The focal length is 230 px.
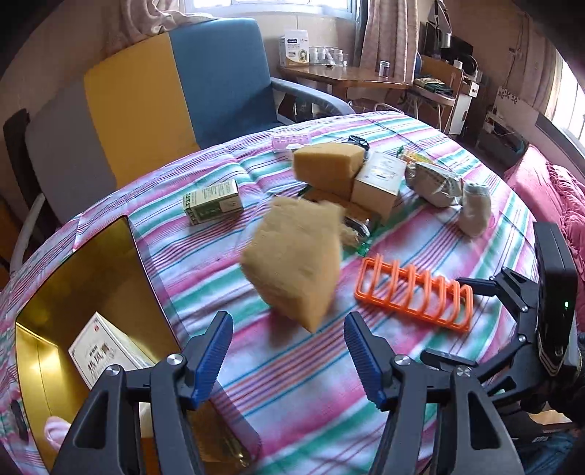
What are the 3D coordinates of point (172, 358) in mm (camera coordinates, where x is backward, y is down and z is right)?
(-75, 42, -47)

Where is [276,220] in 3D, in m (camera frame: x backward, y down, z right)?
(-0.160, -0.025, -0.008)

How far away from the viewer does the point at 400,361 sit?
0.073 m

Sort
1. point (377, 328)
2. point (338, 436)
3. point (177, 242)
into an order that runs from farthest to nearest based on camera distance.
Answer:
point (177, 242), point (377, 328), point (338, 436)

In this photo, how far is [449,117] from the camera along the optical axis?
1.254 metres

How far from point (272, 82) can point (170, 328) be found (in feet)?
3.206

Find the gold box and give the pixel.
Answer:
(95, 292)

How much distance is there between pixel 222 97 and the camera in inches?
27.23

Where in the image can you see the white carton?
[106, 358]

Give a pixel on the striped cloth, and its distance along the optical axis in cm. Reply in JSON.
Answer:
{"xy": [310, 383], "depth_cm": 15.8}

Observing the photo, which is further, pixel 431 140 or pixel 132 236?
pixel 431 140

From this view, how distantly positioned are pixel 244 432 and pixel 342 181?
26.4 centimetres

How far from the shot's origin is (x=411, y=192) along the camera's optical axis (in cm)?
29.3

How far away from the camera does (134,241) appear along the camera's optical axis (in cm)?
18.2

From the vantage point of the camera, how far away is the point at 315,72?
77.0 cm

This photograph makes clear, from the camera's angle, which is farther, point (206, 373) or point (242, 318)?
point (242, 318)

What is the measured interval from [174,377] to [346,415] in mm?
141

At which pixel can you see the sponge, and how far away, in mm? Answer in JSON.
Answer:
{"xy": [292, 255], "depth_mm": 141}

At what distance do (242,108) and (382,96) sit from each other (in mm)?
806

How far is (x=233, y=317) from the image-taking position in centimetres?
19.5

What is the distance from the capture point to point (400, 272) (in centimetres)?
21.0
